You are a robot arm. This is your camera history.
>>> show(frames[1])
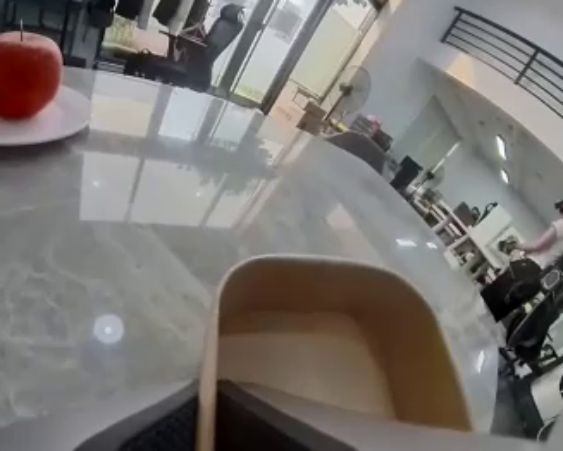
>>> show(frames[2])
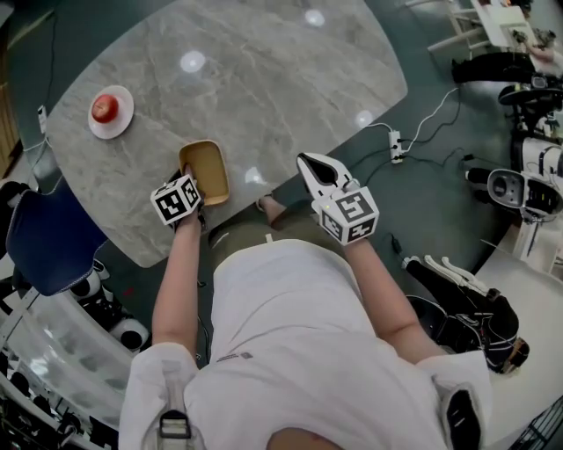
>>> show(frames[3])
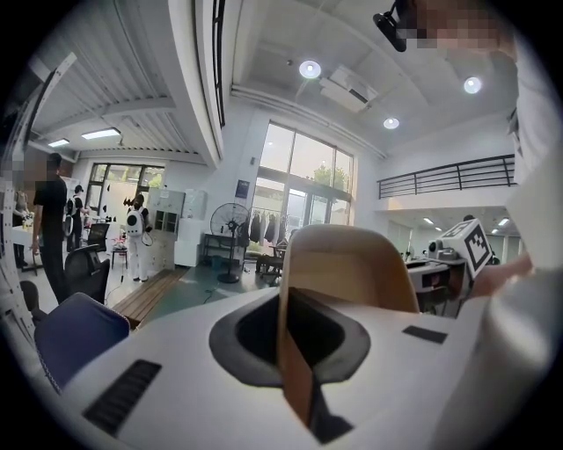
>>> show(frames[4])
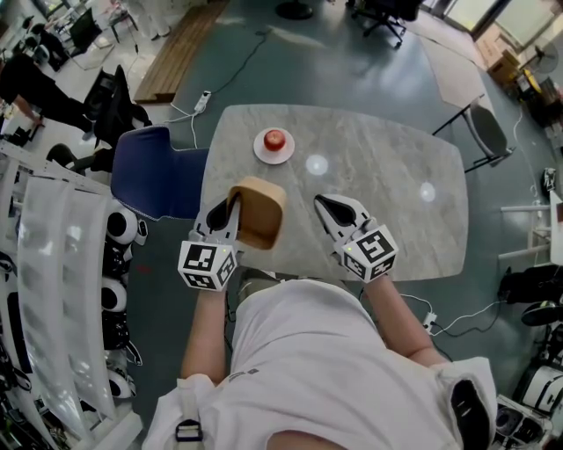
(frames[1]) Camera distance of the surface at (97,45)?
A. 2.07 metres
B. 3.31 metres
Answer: A
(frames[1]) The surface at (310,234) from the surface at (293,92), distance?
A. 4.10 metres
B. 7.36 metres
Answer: A
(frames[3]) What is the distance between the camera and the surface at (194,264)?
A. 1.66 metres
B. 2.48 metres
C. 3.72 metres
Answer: B
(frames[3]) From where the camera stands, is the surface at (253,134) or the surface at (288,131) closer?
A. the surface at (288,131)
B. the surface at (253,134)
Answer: B
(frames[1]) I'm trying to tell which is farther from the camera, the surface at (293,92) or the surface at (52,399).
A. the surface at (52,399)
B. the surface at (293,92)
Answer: B
